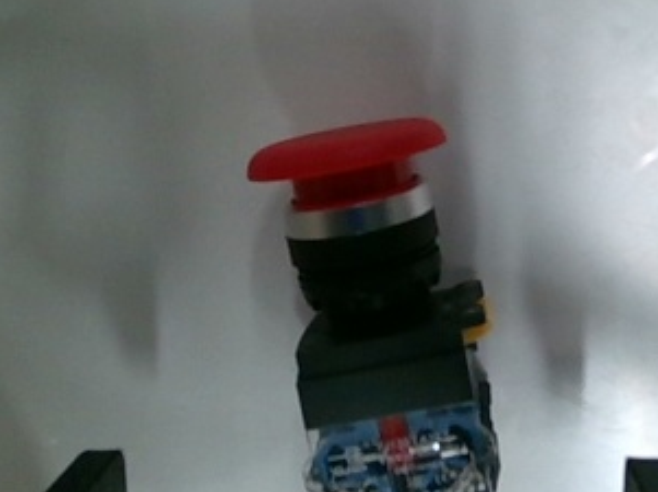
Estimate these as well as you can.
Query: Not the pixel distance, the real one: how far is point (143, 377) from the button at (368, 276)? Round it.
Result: about 0.07m
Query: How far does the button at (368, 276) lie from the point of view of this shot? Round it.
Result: about 0.16m
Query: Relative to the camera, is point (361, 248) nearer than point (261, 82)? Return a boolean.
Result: true
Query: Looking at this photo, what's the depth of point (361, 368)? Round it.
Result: about 0.16m
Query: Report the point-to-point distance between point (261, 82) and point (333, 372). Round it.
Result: about 0.07m
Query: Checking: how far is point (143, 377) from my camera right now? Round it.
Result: about 0.20m
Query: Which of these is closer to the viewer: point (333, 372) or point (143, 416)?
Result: point (333, 372)
